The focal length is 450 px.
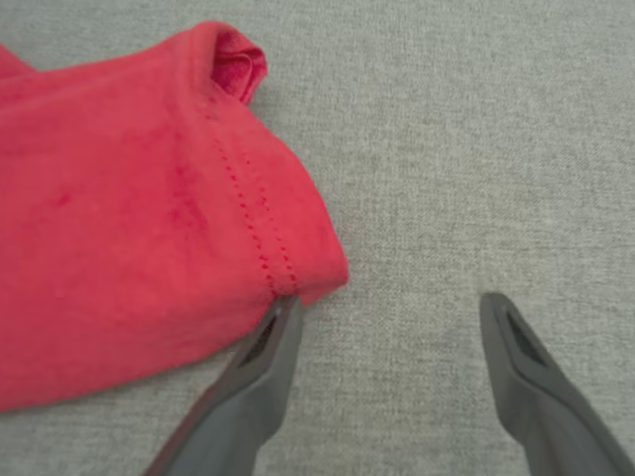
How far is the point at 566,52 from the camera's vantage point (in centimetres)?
17.4

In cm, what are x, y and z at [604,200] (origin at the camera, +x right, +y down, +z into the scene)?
(9.2, -1.3, 13.4)

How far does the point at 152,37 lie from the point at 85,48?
0.023 m

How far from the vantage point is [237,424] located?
7.4 cm

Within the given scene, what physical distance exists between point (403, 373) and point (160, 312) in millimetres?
58

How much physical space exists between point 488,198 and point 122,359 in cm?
10.9

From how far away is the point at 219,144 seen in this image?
111 mm

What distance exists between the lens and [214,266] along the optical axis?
10.1 cm

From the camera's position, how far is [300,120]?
152 mm

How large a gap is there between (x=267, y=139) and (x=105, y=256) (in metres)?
0.046

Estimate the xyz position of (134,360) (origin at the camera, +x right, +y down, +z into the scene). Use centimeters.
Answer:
(-4.0, 2.8, 10.3)

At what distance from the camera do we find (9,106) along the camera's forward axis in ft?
0.404

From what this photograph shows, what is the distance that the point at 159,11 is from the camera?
186 mm

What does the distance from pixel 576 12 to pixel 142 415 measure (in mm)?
228

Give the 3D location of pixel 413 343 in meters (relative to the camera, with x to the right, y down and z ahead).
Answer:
(0.025, 0.027, 0.111)

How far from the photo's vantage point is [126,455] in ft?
0.330

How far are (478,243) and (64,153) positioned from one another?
110 mm

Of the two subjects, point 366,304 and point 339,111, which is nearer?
point 366,304

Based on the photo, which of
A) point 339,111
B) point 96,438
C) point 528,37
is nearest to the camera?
point 96,438

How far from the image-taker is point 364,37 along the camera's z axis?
0.177m

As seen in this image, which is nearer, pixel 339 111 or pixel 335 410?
pixel 335 410

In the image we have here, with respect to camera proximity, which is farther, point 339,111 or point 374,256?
point 339,111

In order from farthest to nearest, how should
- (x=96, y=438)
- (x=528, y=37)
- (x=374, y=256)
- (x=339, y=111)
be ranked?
(x=528, y=37) > (x=339, y=111) > (x=374, y=256) > (x=96, y=438)
